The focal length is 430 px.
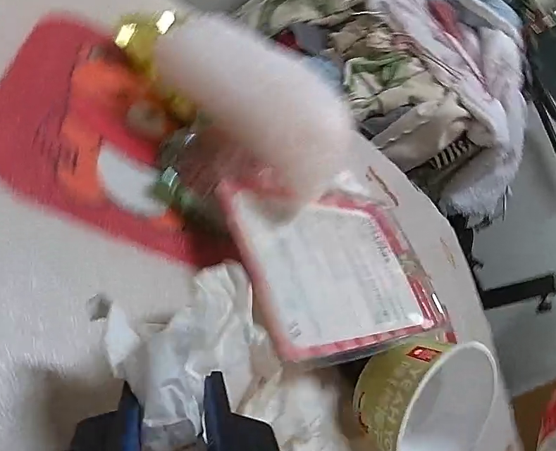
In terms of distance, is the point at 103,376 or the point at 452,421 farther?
the point at 452,421

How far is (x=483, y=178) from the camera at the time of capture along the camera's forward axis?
94.7cm

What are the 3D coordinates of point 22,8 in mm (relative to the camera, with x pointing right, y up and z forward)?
(-157, 152, 226)

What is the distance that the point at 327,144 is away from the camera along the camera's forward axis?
226mm

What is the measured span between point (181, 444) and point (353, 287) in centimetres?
16.0

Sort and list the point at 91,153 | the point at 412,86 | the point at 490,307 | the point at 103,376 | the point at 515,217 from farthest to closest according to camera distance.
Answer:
the point at 515,217, the point at 490,307, the point at 412,86, the point at 91,153, the point at 103,376

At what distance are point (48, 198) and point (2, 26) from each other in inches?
5.15

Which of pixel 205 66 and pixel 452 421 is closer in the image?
pixel 205 66

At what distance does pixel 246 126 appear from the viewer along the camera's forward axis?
0.709ft

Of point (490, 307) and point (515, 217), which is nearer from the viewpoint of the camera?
point (490, 307)

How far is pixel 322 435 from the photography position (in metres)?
0.223

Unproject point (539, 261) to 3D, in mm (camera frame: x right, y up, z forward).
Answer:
(928, -93, 1314)

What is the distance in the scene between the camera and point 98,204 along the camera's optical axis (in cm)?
19.0

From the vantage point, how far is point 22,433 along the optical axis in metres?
0.113

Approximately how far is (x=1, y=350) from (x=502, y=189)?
106.6cm

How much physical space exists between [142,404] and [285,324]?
109mm

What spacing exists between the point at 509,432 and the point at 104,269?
0.622 meters

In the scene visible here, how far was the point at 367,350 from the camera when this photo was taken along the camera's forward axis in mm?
224

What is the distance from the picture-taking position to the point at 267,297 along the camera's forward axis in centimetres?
20.5

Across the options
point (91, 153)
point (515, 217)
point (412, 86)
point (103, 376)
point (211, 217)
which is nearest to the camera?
point (103, 376)

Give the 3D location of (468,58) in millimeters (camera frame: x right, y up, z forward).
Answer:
(481, 404, 932)

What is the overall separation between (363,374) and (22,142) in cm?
22.4

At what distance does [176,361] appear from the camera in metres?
0.111
